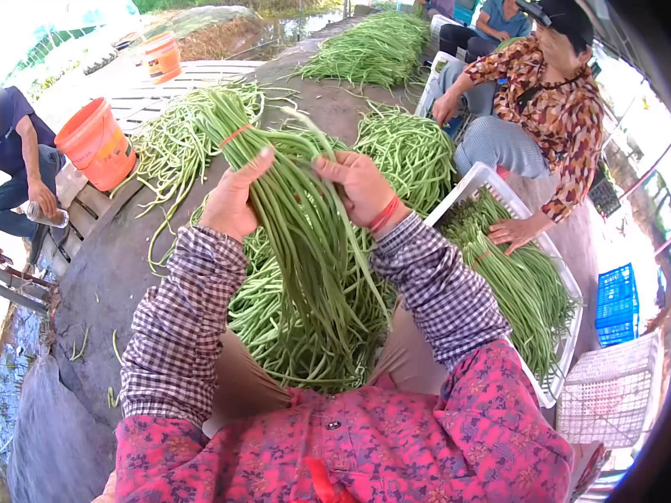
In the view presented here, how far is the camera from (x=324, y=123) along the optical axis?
1029 millimetres

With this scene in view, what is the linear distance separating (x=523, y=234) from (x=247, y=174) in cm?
74.4

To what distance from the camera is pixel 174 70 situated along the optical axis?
126.1cm

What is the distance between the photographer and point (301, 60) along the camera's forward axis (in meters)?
1.327

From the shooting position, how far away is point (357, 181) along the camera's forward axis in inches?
11.14

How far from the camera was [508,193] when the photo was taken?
0.649 m

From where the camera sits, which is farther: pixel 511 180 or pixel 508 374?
pixel 511 180

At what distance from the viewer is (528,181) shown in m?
1.181

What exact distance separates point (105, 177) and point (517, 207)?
1.578 metres

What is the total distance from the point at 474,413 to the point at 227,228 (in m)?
0.312

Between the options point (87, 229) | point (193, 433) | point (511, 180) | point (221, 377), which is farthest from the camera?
point (511, 180)

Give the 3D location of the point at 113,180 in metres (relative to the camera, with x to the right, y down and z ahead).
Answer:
(-0.985, -0.328, 0.804)

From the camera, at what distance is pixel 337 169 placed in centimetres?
28.5

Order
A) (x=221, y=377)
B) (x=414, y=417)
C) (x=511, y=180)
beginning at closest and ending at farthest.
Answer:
(x=414, y=417)
(x=221, y=377)
(x=511, y=180)

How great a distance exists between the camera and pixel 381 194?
288mm

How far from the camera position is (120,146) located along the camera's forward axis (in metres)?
0.759

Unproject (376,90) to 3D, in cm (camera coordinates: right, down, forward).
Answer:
(25.8, -89.7, 123.4)

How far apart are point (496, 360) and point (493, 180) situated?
633mm

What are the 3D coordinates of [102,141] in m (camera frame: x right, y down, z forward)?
(-0.907, -0.449, 0.633)

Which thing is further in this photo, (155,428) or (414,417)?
(414,417)

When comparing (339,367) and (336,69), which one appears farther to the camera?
(336,69)

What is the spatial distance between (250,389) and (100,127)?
1066 mm

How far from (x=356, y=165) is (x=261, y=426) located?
330 mm
